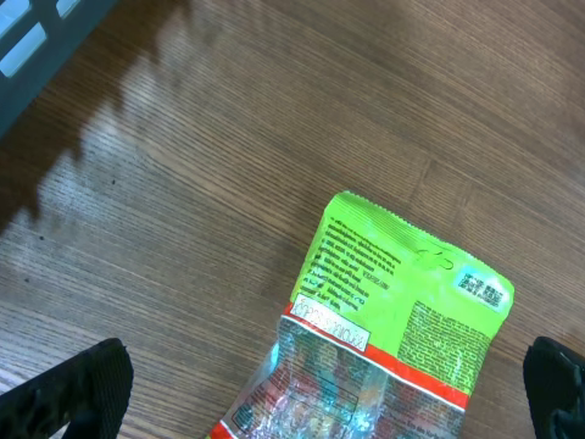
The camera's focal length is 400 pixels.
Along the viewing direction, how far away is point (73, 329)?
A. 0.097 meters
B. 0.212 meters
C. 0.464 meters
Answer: B
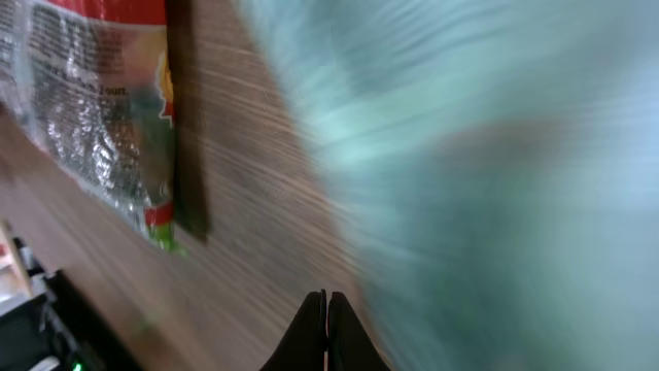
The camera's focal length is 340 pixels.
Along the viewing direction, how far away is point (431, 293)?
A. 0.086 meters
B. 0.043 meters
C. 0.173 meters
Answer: A
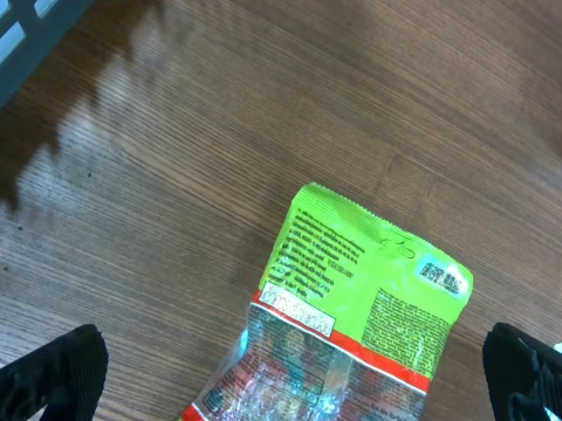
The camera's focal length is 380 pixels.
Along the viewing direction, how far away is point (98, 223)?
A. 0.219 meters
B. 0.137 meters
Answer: A
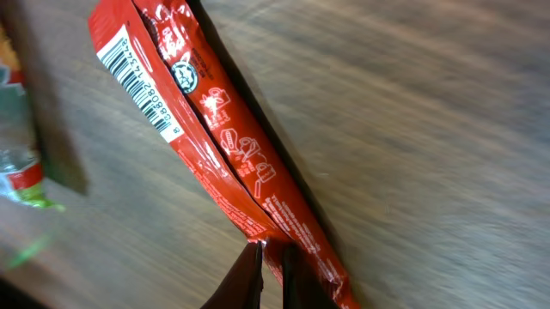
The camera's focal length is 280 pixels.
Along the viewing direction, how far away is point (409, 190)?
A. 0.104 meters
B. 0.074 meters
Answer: B
